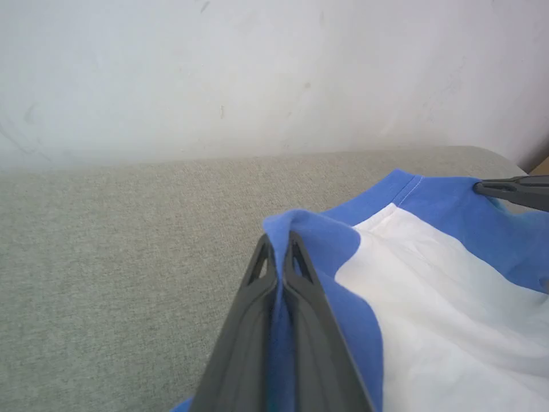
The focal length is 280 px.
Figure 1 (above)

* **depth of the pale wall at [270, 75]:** 38.2 centimeters
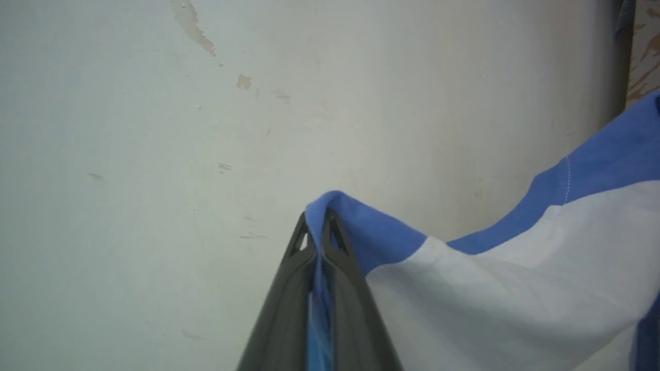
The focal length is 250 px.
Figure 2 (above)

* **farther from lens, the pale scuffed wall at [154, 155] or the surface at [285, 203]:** the surface at [285, 203]
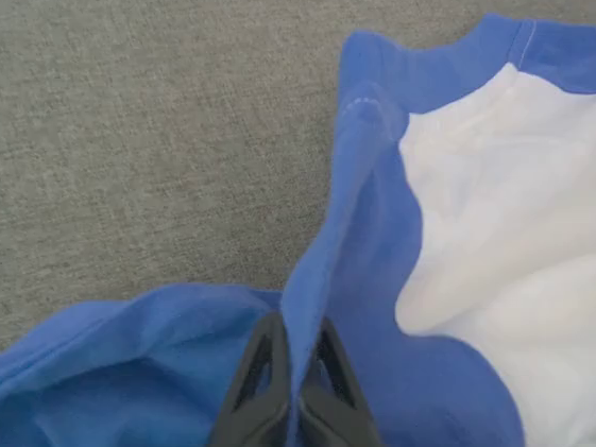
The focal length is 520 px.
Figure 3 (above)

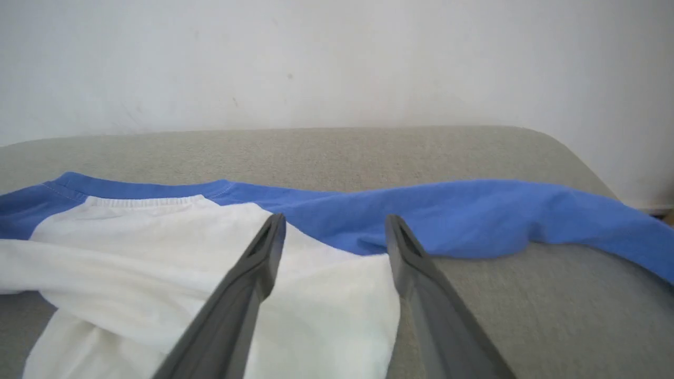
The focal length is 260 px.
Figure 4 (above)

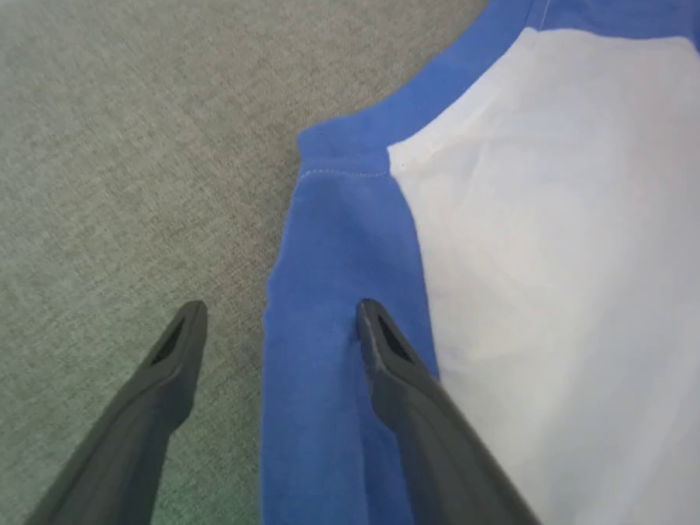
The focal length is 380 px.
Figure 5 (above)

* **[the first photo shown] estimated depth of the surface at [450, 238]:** 25.8 centimeters
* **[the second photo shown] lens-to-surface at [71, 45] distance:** 23.7 centimeters
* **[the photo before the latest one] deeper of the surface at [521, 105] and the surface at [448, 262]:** the surface at [521, 105]
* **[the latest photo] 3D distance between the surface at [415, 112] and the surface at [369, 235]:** 6.0 centimeters
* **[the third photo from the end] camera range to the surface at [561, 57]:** 24.4 centimeters
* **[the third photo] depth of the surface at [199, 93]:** 19.0 centimeters
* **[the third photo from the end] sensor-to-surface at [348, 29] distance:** 22.6 centimeters
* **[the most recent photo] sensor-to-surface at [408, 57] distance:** 16.8 centimeters
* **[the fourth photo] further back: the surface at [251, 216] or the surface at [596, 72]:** the surface at [596, 72]
